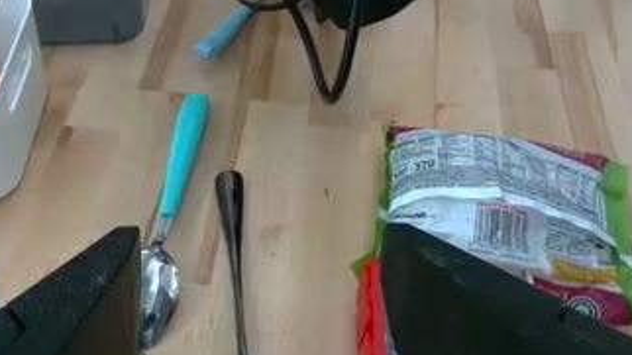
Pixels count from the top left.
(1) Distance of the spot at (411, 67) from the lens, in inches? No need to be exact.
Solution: 20 in
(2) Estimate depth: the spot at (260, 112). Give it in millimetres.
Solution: 465 mm
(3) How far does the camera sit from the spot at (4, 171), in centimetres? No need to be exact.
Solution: 39 cm
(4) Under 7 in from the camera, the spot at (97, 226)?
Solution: nope
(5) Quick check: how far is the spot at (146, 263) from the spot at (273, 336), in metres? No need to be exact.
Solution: 0.09 m
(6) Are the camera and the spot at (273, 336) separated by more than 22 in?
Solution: nope
